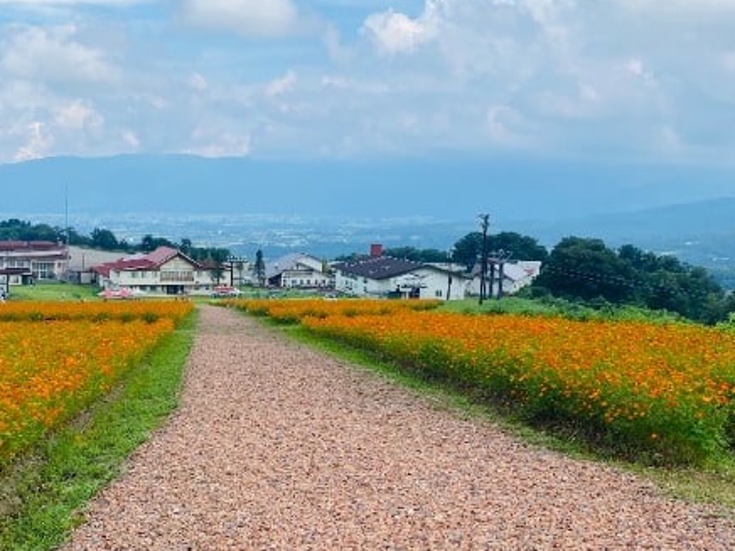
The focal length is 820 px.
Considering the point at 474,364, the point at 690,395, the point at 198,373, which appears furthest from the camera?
the point at 198,373

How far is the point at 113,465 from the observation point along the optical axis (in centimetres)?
916

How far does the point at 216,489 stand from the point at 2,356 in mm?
6284

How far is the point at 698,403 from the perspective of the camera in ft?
32.9

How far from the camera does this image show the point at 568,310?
34.6 meters

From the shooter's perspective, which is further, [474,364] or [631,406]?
[474,364]

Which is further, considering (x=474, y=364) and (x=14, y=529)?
(x=474, y=364)

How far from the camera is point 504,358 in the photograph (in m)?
14.0

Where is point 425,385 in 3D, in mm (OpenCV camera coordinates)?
(1138, 2177, 16182)

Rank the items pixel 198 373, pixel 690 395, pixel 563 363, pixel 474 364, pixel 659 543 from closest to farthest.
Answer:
1. pixel 659 543
2. pixel 690 395
3. pixel 563 363
4. pixel 474 364
5. pixel 198 373

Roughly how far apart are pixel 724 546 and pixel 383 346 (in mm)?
13936

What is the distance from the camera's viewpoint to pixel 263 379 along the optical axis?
16.6 meters

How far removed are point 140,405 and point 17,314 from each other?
23.3 m

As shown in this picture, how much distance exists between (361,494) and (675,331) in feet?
43.9

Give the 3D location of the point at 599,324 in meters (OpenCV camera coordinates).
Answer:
(6.10, 1.32, 22.09)

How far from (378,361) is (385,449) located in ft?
32.5

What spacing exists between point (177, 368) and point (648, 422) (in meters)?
11.4

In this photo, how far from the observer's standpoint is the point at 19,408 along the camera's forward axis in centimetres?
853

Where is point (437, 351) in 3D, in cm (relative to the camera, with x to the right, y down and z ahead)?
(143, 158, 1697)

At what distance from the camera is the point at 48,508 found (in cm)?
754

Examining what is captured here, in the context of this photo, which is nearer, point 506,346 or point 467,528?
point 467,528

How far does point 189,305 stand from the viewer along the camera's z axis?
44.3m

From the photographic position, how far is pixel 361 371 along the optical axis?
60.0 feet
